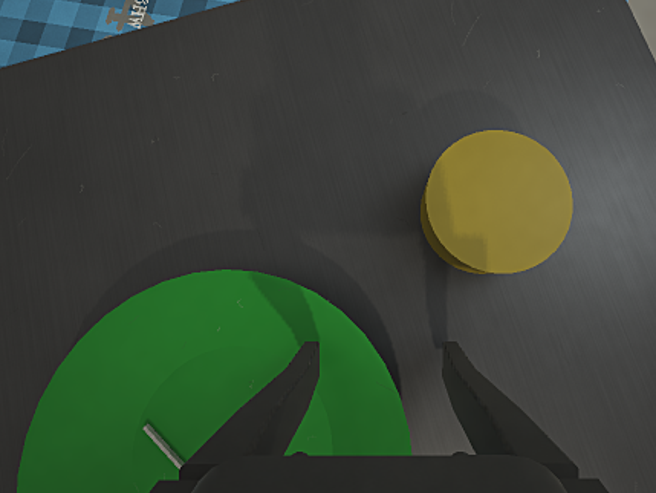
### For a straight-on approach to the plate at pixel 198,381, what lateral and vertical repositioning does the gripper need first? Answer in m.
0.084 meters to the left and 0.014 meters down, roughly.

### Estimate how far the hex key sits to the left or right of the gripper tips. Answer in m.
Best guess: 0.096 meters to the left.

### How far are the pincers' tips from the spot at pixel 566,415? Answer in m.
I'd put it at 0.089 meters.

